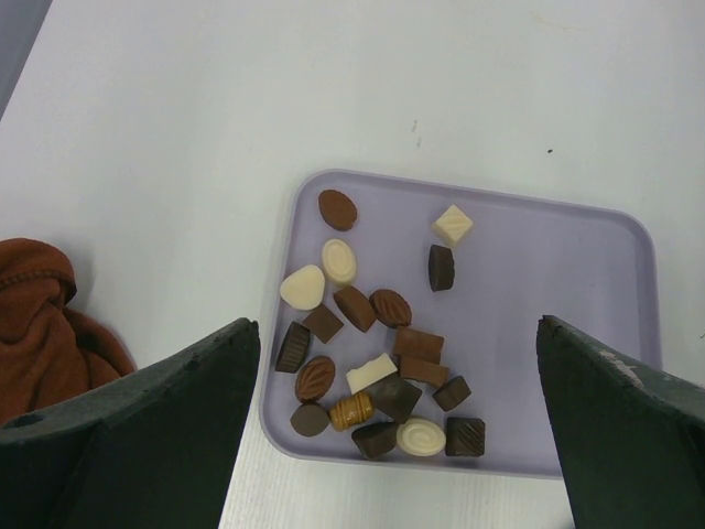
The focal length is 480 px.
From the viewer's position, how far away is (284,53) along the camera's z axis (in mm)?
437

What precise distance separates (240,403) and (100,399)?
4.8 cm

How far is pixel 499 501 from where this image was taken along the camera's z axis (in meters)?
0.332

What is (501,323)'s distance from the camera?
0.369m

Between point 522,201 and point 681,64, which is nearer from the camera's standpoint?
point 522,201

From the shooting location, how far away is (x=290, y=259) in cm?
37.7

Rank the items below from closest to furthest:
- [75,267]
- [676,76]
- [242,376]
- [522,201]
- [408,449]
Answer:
[242,376] < [408,449] < [75,267] < [522,201] < [676,76]

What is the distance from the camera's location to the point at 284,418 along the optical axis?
342 millimetres

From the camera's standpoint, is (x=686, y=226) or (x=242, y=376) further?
(x=686, y=226)

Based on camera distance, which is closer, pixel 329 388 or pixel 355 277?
pixel 329 388

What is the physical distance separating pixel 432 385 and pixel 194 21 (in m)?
0.379

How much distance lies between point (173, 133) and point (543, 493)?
40.4 cm

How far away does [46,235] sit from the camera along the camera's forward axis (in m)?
0.378

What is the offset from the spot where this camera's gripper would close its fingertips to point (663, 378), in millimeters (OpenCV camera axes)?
(48, 4, -61)

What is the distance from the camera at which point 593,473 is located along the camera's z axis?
99mm

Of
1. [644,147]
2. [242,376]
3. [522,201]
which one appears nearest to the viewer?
[242,376]

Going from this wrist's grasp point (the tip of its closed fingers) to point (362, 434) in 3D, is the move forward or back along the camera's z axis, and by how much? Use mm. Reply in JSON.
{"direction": "forward", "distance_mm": 183}

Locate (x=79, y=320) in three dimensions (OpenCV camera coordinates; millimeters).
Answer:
(-184, 38, 343)

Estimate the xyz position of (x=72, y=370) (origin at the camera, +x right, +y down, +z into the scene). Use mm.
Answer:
(-177, 68, 320)

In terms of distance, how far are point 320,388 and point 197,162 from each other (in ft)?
0.681

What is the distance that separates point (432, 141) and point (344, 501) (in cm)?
29.7

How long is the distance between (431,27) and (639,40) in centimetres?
22.3

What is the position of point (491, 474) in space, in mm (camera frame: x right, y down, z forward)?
(101, 152, 333)

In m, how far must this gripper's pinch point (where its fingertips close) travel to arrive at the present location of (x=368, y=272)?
0.228

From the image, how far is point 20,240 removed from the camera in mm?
327

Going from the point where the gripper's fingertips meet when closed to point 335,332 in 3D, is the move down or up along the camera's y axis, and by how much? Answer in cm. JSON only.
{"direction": "down", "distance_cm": 3.1}

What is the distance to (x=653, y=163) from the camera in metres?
0.422
